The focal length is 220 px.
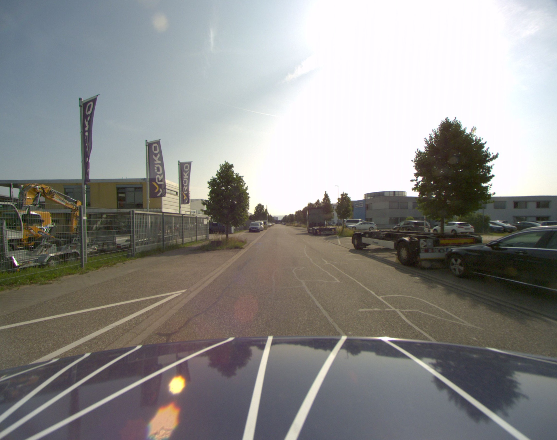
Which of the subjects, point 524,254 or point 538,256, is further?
point 524,254

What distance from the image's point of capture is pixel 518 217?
52640mm

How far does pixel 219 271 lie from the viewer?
7894 mm

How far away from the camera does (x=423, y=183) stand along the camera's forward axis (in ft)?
36.0

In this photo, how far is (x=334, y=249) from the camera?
47.4 ft

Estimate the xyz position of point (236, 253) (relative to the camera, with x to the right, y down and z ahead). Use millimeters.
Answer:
(-2440, 1941, 12236)

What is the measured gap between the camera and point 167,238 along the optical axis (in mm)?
12669

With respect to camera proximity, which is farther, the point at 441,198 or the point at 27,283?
the point at 441,198

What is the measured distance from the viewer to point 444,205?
10.7m

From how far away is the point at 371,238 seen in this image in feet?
42.7

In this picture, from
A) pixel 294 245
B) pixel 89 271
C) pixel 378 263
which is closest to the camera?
pixel 89 271

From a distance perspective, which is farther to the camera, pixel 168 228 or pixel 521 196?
pixel 521 196

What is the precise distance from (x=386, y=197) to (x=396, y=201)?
286cm

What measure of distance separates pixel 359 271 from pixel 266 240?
1404cm

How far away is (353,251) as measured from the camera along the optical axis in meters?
13.2

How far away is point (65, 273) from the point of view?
6256 millimetres

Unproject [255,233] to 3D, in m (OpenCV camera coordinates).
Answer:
(-3.45, 2.05, 31.53)

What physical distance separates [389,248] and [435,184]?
3.85 metres

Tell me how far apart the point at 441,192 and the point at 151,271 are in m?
12.0

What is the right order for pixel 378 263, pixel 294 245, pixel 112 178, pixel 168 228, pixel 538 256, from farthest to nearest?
pixel 112 178 > pixel 294 245 > pixel 168 228 > pixel 378 263 > pixel 538 256

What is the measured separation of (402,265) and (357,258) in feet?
8.38

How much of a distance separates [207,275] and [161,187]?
698cm

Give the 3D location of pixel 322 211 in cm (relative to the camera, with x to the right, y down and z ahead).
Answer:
(649, -126, 3306)
